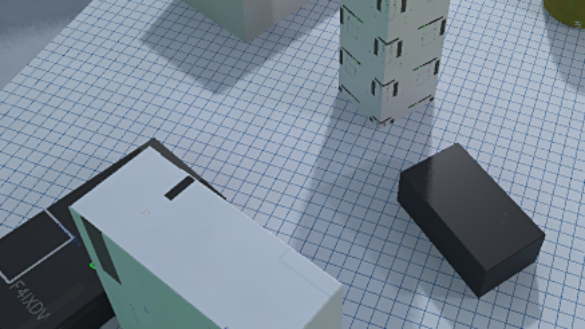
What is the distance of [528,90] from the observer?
28.71 inches

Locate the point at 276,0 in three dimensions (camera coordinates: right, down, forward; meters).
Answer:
(-0.017, -0.174, 0.779)

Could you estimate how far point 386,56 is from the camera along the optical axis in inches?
24.69

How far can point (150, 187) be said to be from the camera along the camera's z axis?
1.435ft

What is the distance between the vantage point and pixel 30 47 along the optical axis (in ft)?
6.49

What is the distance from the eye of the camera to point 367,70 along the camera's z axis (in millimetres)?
667

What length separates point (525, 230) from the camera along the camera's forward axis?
576mm

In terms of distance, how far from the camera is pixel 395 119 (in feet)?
2.32

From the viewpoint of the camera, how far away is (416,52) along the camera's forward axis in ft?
2.13

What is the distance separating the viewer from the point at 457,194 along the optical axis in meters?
0.60
